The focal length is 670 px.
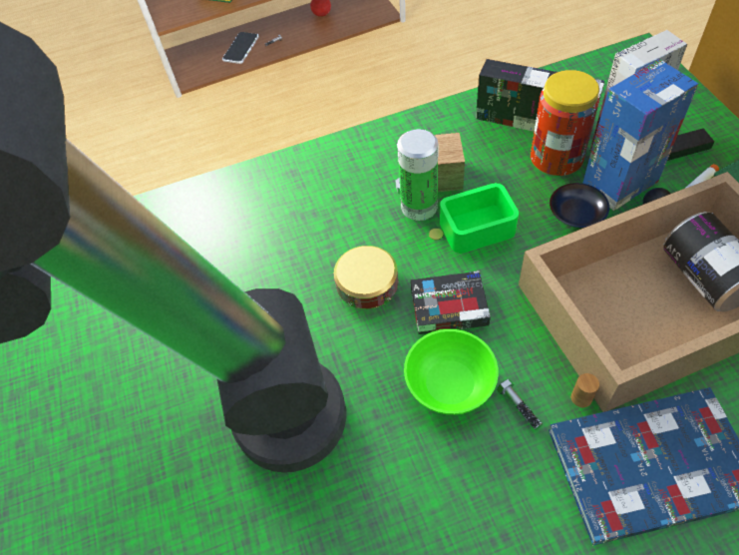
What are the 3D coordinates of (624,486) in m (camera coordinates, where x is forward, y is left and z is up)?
(0.718, -0.275, -0.225)

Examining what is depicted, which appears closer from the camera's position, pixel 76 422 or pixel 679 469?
pixel 679 469

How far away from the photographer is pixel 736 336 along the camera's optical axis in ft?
2.486

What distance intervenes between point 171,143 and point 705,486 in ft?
5.717

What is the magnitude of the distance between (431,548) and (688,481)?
0.937ft

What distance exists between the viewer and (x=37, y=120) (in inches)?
14.78

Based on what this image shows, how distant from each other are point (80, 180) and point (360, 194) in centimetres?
61.4

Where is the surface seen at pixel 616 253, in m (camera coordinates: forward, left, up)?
(0.906, -0.335, 0.033)

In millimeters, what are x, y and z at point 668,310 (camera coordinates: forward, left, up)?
(851, -381, -43)

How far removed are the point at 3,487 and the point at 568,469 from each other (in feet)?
2.159

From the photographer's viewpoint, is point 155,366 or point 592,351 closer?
point 592,351

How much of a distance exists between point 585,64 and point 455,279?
1.678 ft

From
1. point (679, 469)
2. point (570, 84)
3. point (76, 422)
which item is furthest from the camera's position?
point (570, 84)

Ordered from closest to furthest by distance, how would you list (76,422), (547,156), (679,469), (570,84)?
1. (679,469)
2. (76,422)
3. (570,84)
4. (547,156)

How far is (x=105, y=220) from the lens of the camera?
43.9 cm

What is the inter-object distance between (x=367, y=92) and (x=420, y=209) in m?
1.240

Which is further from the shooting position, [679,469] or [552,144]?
[552,144]

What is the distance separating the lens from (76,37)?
2.371 metres

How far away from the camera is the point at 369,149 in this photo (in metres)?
1.060

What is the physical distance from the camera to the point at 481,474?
75.4 cm

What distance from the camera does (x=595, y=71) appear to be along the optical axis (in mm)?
1123

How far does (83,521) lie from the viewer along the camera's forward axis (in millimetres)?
758

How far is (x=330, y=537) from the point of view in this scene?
72.7 centimetres
